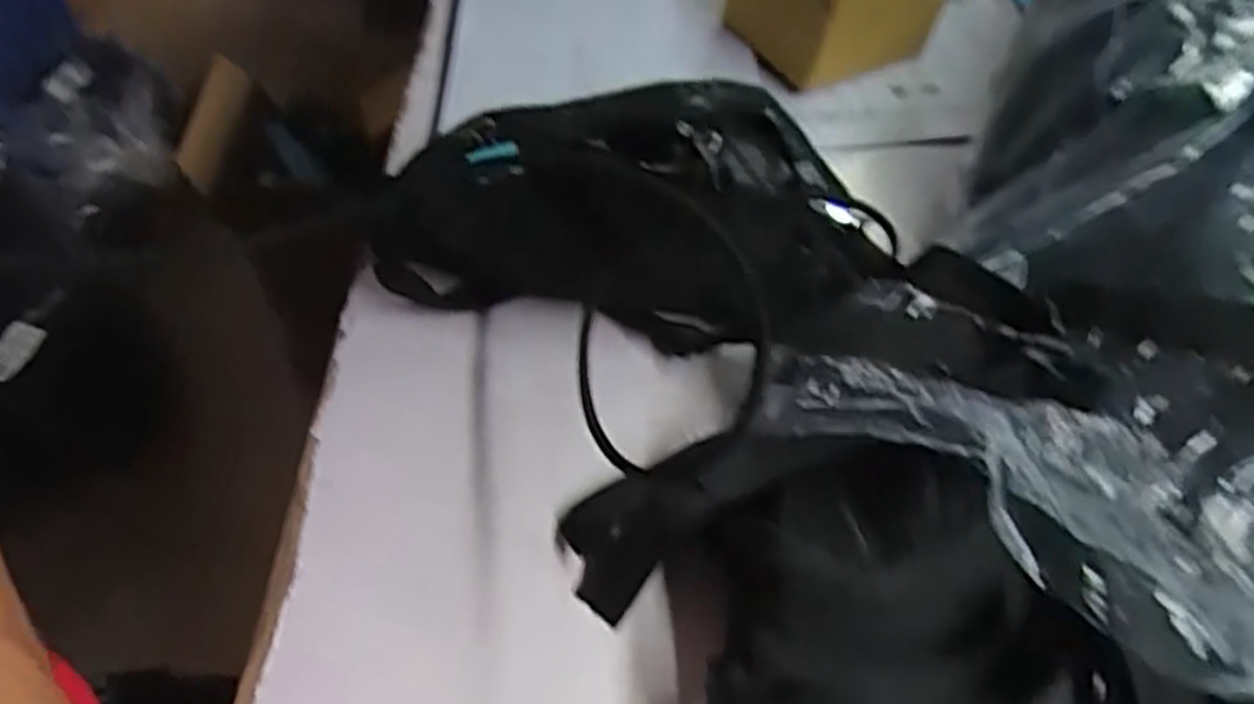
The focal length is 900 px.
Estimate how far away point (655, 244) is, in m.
0.43
